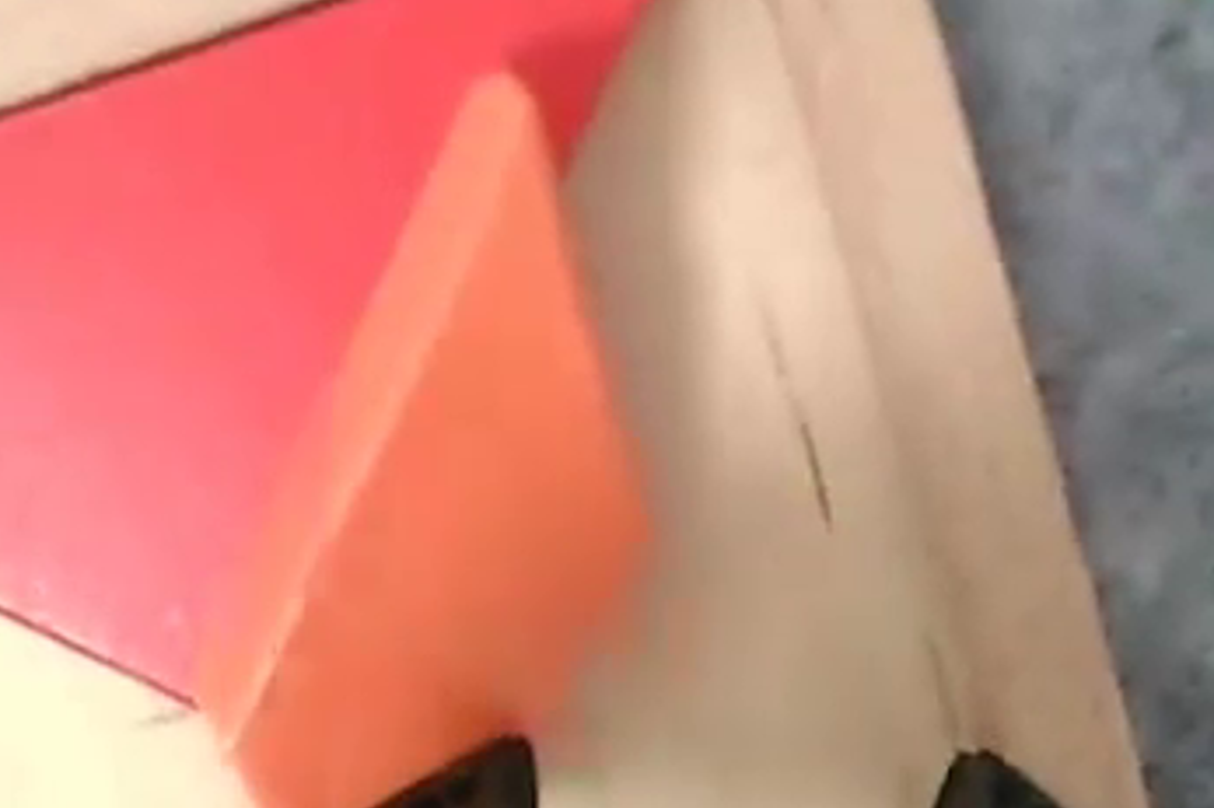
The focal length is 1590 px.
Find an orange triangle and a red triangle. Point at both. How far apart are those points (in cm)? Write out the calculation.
Orange triangle: at (439, 575), depth ≈ 11.8 cm
Red triangle: at (26, 348), depth ≈ 12.0 cm
Gap across the image ≈ 3.6 cm
Depth gap = 12.0 − 11.8 = 0.2 cm
Total distance = √(gap across the image² + depth gap²) = √(3.6² + 0.2²) = 3.6 cm
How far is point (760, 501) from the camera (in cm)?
12.4
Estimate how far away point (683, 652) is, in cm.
12.7
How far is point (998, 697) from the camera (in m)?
0.12
